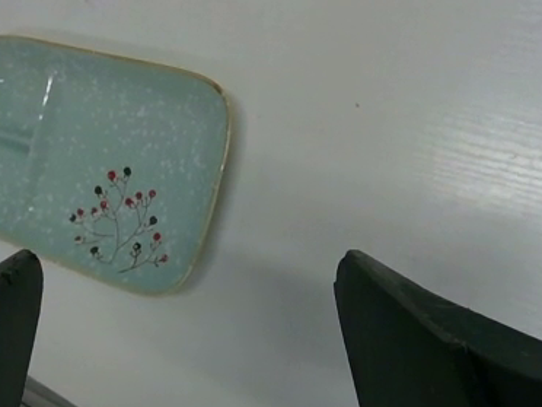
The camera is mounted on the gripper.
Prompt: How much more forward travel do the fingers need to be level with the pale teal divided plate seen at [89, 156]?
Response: Roughly 6.4 inches ahead of the tips.

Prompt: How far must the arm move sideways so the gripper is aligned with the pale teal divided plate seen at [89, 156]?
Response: Estimate: 2.4 inches left.

